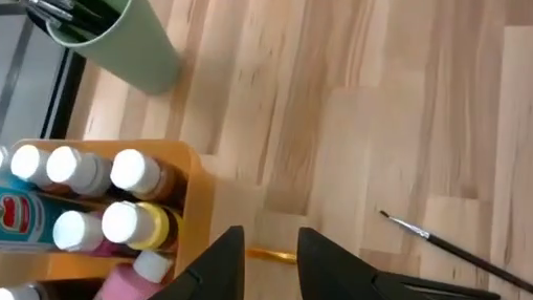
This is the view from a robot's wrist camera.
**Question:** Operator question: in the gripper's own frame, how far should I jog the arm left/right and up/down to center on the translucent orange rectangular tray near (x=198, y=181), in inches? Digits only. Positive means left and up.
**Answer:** 1.7, -1.2

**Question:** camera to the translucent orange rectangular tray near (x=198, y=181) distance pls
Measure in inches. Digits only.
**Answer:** 10.6

